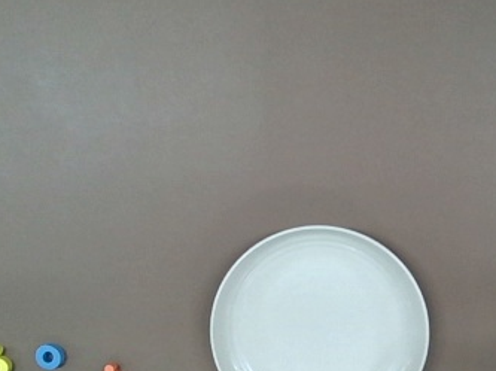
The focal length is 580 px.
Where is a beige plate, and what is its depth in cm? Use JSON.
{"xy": [320, 333], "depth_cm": 54.2}
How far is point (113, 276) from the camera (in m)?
0.55
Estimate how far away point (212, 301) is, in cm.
54.5
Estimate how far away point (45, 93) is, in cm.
52.3
